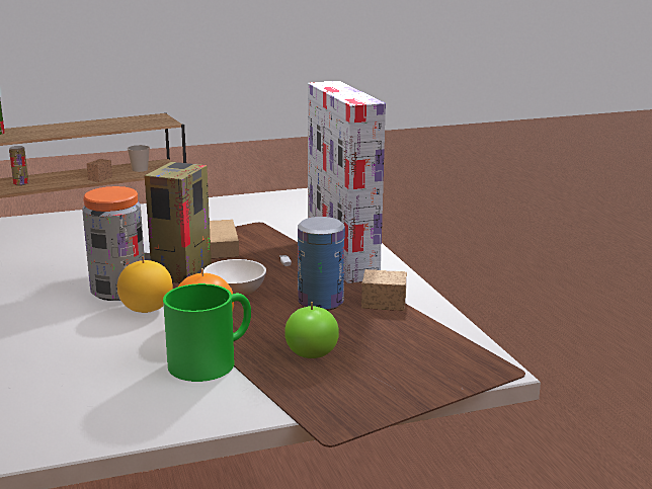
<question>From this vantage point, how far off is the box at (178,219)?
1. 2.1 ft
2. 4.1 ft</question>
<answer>2.</answer>
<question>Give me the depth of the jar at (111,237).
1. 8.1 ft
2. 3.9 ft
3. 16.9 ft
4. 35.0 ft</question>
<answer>2.</answer>
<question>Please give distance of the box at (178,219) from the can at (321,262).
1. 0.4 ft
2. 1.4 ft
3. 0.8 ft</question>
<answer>3.</answer>
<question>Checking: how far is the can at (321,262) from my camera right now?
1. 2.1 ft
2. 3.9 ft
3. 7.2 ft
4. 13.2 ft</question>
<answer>2.</answer>
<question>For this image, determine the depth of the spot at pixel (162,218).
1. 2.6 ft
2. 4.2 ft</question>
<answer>2.</answer>
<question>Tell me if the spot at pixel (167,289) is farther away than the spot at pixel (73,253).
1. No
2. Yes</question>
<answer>1.</answer>
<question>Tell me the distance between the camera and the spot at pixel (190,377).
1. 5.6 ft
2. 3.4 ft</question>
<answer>2.</answer>
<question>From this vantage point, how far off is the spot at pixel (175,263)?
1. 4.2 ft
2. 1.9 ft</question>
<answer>1.</answer>
